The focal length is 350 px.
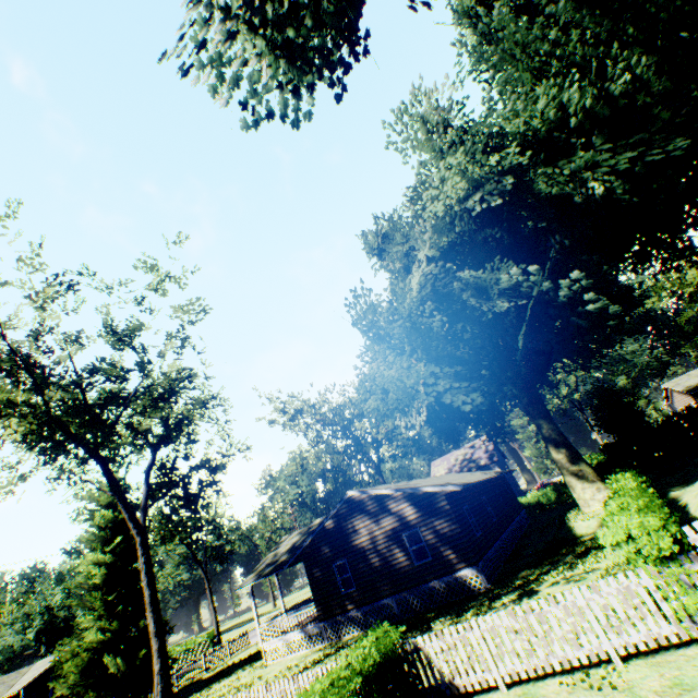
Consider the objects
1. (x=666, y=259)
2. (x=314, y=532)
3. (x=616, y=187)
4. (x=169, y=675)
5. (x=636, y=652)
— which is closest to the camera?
(x=636, y=652)

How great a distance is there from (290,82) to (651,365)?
9542 cm

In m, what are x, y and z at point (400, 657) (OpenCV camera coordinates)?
(1.29, 7.68, 8.70)

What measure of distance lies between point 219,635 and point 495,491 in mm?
44686

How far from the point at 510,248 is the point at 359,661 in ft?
69.0

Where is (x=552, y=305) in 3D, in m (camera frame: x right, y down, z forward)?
(11.15, -2.36, 19.12)

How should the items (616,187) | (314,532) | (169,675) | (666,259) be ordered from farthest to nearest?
(666,259) → (314,532) → (616,187) → (169,675)

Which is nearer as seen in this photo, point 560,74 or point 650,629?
point 650,629

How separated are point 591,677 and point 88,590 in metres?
31.4

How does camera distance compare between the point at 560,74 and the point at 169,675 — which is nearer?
the point at 560,74

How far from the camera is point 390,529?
1942 centimetres

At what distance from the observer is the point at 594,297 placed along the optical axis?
15.3m

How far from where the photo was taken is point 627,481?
1659cm

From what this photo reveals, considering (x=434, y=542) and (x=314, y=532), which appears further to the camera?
(x=314, y=532)

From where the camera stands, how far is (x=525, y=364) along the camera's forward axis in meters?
20.8

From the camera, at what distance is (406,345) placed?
27203 millimetres

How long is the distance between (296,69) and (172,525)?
197ft

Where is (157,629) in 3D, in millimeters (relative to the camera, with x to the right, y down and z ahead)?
(-8771, 12869, 15992)

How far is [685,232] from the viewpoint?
82.8 ft

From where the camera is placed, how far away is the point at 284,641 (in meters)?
21.2

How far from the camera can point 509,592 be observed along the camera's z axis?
14.7 m

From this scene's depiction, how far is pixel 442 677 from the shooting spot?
8562 millimetres

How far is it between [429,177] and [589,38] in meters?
9.26
